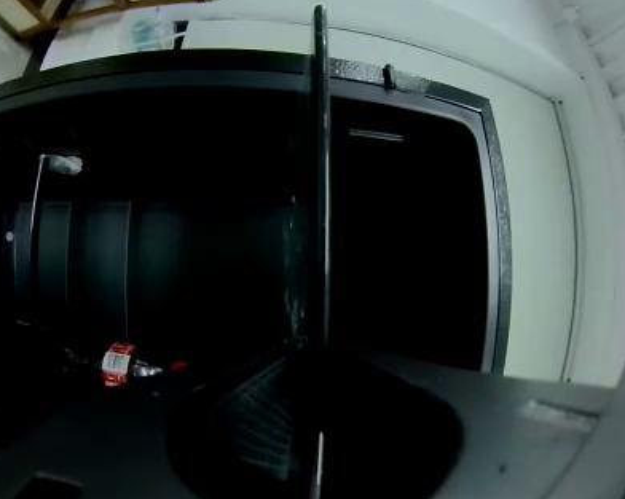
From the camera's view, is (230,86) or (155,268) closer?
(230,86)

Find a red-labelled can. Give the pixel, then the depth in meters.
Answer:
(118, 364), 0.208 meters

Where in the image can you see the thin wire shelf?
(318, 214)

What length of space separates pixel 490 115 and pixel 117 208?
0.558 m

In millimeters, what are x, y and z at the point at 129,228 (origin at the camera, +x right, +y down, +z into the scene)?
(-329, -31, 367)

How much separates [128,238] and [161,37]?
1.998ft

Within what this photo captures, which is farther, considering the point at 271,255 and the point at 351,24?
the point at 351,24

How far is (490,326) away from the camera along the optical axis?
167mm

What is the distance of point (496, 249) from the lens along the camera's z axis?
0.553ft

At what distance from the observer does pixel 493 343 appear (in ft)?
0.551

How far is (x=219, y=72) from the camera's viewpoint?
0.126 metres

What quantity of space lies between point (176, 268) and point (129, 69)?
33.5 cm

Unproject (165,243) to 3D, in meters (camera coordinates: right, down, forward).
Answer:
(-0.259, -0.007, 0.382)

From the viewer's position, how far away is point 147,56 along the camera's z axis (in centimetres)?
11.4

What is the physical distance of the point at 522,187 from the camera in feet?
2.950

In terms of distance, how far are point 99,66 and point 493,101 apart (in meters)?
1.398

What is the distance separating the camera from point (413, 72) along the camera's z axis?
0.785 metres

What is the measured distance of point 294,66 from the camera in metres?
0.135

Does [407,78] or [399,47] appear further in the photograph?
[399,47]
